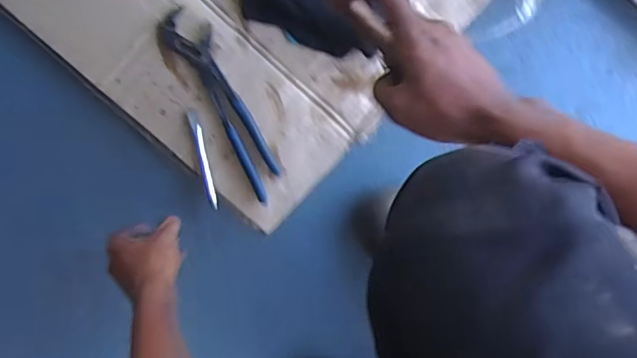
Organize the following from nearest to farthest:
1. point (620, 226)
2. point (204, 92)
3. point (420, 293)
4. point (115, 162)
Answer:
point (620, 226) → point (420, 293) → point (204, 92) → point (115, 162)

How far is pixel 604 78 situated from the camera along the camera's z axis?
0.696 metres

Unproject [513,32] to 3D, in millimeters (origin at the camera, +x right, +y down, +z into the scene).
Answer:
(246, -187, 680)

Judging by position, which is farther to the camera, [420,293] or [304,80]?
[304,80]

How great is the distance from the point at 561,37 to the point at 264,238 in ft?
1.514

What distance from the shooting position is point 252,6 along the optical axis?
644 millimetres

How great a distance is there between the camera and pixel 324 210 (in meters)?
0.697

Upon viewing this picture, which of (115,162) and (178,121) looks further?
(115,162)

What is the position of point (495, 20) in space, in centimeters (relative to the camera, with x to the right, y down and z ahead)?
(22.0, -19.9, 66.8)

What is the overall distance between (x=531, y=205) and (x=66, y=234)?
0.652 meters

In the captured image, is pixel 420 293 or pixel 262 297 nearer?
pixel 420 293

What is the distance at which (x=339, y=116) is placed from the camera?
67.9 centimetres

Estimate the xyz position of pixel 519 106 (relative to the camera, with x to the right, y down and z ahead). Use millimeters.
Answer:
(151, -55, 405)

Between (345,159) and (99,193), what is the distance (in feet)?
1.155

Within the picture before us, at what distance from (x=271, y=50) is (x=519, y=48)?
1.047 feet

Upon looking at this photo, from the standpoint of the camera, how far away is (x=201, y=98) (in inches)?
25.86

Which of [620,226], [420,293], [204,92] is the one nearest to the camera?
[620,226]

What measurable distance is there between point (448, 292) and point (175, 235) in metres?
0.412

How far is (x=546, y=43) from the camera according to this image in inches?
27.03

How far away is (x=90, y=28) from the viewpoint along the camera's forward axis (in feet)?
2.086

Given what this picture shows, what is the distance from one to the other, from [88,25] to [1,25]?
0.607 feet

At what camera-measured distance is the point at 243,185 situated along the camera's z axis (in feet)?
2.215

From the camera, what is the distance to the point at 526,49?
69.0 centimetres
